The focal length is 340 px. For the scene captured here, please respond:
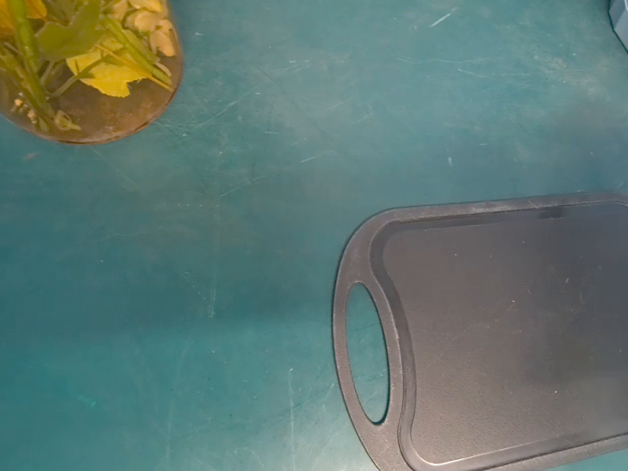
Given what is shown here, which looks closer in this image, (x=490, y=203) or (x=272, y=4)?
(x=490, y=203)

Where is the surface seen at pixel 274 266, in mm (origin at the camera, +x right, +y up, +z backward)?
(-27, -23, -255)

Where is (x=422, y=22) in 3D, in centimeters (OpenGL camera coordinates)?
(10.1, 17.8, -32.3)

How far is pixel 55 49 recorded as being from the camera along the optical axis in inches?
8.78

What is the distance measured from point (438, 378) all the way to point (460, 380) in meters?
0.02

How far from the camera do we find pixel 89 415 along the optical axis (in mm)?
223

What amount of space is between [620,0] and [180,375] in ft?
1.63

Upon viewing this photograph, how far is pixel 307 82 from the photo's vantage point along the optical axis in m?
0.30

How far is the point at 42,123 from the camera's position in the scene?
259 mm

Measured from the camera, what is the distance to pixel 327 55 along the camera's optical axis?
30.7 centimetres

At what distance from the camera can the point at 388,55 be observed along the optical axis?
1.020ft

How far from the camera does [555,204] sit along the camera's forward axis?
281 millimetres

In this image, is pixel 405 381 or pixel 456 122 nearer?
pixel 405 381

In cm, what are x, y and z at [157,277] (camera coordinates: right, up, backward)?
(-10.6, -2.9, -24.9)

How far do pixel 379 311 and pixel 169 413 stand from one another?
0.510 ft

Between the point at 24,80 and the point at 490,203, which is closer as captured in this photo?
the point at 24,80

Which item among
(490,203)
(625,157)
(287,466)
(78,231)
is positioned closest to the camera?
(287,466)

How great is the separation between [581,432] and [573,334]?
0.07 meters

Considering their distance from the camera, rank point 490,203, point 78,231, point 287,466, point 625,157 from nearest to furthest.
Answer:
1. point 287,466
2. point 78,231
3. point 490,203
4. point 625,157

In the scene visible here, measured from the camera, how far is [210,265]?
0.25 meters

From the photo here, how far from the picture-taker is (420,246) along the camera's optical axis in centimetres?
26.5

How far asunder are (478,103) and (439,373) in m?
0.22

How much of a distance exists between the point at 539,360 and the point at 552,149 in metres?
0.18
